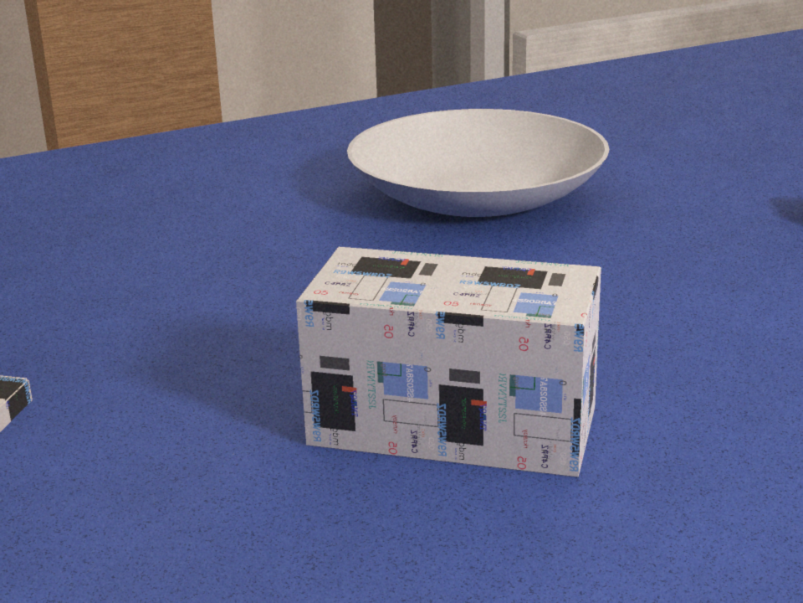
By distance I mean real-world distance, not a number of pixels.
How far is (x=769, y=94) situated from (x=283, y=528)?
2.400 feet

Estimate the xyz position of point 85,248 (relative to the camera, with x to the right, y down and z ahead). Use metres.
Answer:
(-0.207, -0.035, 0.815)

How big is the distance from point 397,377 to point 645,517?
12.4cm

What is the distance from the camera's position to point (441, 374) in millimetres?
551

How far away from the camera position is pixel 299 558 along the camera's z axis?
1.669 ft

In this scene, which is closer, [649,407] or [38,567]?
[38,567]

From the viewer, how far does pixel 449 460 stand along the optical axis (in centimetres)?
56.9

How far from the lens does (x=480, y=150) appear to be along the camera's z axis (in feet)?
3.08

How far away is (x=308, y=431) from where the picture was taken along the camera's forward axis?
22.94 inches

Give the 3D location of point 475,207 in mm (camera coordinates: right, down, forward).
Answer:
(48, -61, 803)

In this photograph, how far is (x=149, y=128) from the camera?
2744 mm

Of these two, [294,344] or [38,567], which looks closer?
[38,567]

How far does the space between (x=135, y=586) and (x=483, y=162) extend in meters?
0.52

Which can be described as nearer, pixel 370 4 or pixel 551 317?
pixel 551 317

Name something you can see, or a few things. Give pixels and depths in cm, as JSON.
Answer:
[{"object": "bowl", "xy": [478, 160], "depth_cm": 93.2}]

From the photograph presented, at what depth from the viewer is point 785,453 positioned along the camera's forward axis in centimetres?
56.9

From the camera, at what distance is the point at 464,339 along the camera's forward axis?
54.1cm

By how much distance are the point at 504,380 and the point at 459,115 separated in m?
0.44
